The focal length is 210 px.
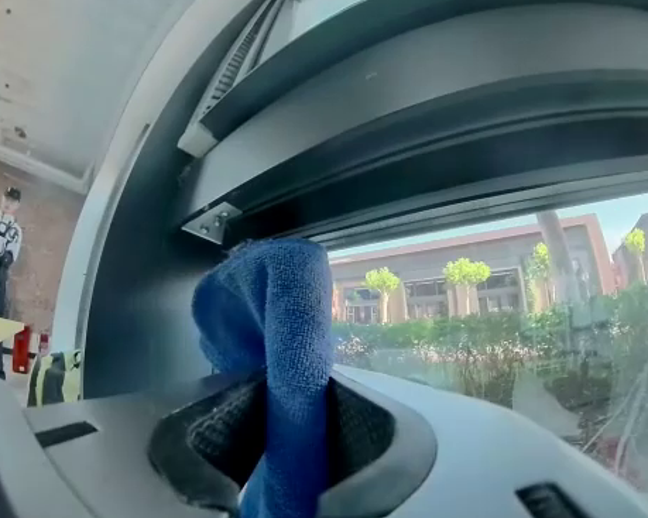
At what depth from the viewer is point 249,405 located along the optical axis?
7.2 cm

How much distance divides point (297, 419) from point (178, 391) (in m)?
0.046

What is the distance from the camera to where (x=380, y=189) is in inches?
5.33

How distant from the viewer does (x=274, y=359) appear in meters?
0.081

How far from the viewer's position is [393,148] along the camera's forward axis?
112 millimetres

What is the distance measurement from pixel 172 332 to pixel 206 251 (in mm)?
89

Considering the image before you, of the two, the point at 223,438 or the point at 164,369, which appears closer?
the point at 223,438

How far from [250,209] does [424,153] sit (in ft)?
0.427

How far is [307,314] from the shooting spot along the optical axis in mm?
87

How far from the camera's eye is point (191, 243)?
193 millimetres

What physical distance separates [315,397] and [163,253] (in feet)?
0.631

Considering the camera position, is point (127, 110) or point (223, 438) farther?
point (127, 110)

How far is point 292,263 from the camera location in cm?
9.5

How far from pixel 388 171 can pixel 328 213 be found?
5.4 centimetres

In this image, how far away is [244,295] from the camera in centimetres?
10.0

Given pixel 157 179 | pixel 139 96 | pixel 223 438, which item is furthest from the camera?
pixel 139 96

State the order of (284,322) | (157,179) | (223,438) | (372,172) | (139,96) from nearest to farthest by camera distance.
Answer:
(223,438) → (284,322) → (372,172) → (157,179) → (139,96)

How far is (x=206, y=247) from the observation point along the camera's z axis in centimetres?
20.2

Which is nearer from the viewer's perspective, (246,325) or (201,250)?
(246,325)

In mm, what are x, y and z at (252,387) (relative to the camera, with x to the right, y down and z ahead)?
(-28, 52, 75)

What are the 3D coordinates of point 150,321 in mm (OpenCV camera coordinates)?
(-159, 58, 155)

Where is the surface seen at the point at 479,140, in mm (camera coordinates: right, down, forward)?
(86, -64, 97)

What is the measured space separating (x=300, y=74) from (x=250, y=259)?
149mm
